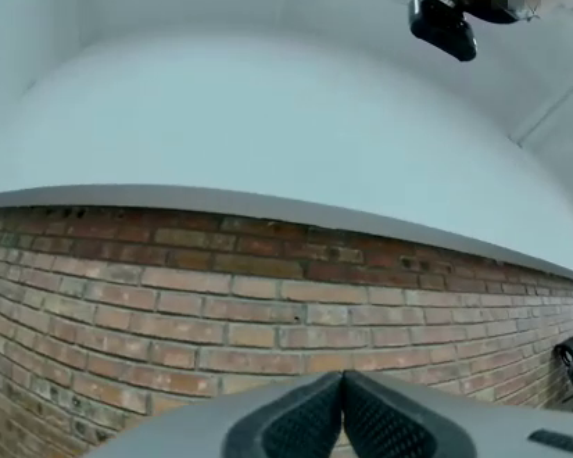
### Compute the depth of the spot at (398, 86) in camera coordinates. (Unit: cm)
100.6 cm

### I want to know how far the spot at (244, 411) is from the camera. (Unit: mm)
61 mm

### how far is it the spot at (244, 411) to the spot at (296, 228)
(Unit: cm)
54.0 cm

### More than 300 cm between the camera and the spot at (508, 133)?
No

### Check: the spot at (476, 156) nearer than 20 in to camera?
No

